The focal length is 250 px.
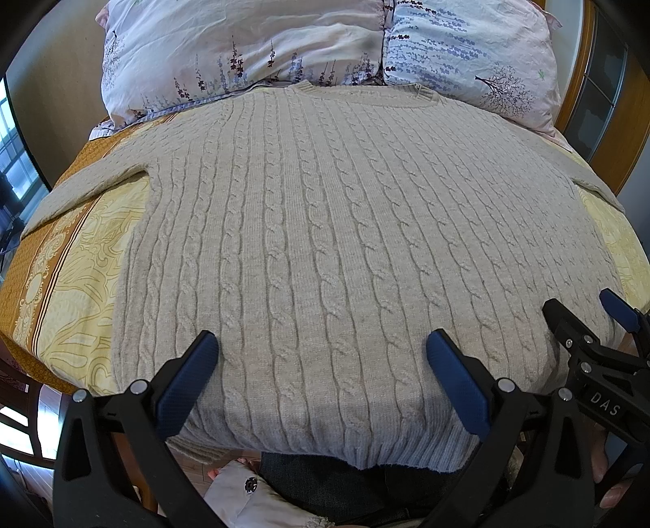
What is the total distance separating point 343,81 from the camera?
32.2 cm

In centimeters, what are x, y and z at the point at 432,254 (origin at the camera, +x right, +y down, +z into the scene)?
(6.4, -0.6, 13.6)

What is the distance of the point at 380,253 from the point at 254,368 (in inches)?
3.52

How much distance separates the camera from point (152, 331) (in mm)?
106

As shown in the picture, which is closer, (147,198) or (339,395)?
(339,395)

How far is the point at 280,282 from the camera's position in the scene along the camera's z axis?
0.126 meters

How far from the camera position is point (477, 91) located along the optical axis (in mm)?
286

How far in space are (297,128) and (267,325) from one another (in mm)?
199

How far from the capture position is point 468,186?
0.176 m

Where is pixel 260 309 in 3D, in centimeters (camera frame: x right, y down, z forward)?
(-3.1, 2.2, 11.8)

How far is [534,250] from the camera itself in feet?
0.456

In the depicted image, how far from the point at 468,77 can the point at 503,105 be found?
92 mm

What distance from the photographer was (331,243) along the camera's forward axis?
141mm

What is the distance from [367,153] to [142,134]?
1.066ft

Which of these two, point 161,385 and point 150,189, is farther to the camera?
point 150,189

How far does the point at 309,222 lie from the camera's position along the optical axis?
0.496ft

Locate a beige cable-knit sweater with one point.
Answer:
[325,228]

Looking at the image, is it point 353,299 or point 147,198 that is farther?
point 147,198
